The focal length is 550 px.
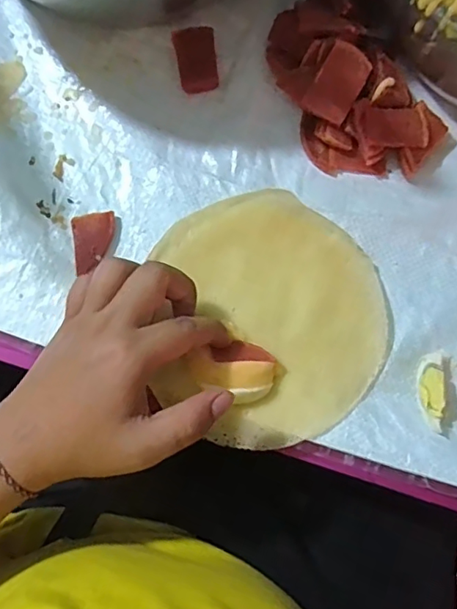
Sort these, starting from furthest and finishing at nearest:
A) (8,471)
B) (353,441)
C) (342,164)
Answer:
1. (342,164)
2. (353,441)
3. (8,471)

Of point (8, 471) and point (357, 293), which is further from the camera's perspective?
point (357, 293)

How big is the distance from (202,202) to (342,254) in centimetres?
10.5

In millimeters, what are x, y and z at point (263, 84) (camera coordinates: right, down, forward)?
(26, -163, 401)

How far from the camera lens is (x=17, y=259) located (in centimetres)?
38.0

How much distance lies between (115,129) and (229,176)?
0.300ft

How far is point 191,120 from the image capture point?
402 millimetres

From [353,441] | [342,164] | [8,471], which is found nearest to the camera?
[8,471]

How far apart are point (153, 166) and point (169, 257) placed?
6.9 centimetres

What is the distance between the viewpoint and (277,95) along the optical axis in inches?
15.74

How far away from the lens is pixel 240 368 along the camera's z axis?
35.5 centimetres

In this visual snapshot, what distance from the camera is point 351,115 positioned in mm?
378

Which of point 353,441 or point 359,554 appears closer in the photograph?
point 353,441

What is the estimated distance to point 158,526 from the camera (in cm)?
39.8

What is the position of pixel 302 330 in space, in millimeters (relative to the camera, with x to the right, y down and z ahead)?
(51, 18, 379)

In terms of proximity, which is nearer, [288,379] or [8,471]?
[8,471]

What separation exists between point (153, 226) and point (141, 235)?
0.43 inches

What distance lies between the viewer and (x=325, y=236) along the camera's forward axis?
384 millimetres

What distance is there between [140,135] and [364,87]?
16.2cm

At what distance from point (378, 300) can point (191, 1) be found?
25.3 cm

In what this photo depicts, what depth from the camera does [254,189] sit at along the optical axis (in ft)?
1.278

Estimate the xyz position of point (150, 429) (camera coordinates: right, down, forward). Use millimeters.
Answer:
(-43, 68, 299)

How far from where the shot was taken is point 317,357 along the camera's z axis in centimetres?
37.5
